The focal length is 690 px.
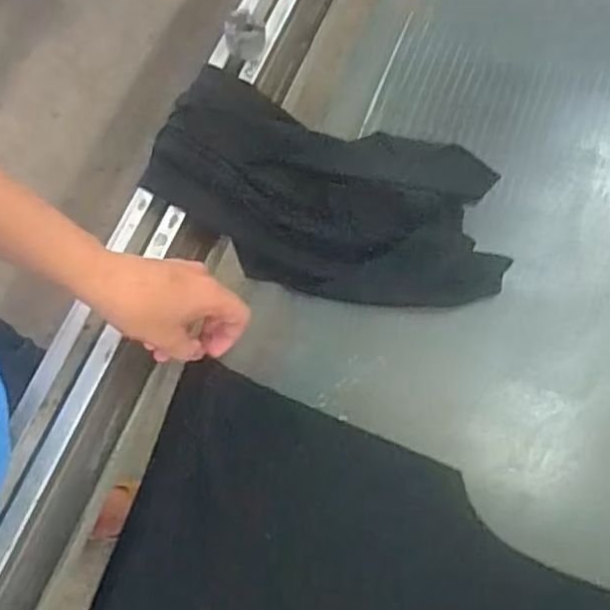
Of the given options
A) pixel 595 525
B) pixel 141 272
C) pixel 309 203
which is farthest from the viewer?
pixel 309 203

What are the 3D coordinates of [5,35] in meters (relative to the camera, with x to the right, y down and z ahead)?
(-0.741, -0.670, 1.635)

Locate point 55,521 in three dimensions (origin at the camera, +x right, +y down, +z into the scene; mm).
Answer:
(-197, 167, 556)

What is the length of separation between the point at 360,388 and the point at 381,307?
0.07m

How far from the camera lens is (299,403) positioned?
57.9 centimetres

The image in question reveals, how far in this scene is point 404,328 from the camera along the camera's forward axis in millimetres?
602

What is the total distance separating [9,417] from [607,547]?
462 mm

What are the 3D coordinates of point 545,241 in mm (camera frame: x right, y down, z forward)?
(215, -60, 627)

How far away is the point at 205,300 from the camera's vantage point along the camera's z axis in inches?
20.61

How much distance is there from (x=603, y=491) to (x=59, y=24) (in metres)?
1.61

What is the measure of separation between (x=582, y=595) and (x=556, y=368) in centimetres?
16.9

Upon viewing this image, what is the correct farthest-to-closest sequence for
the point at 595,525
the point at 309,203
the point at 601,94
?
the point at 601,94 → the point at 309,203 → the point at 595,525

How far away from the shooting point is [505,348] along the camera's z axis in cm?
59.6

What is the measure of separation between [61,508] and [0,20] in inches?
58.79

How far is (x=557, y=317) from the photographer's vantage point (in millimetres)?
608

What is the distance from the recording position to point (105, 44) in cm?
160.3

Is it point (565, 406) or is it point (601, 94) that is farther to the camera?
point (601, 94)

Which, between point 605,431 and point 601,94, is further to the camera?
point 601,94

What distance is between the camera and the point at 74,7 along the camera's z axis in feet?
5.42

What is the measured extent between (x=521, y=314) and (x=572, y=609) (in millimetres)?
224

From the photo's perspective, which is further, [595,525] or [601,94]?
[601,94]

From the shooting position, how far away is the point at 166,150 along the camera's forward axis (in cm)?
60.6

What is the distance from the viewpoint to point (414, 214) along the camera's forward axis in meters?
0.63
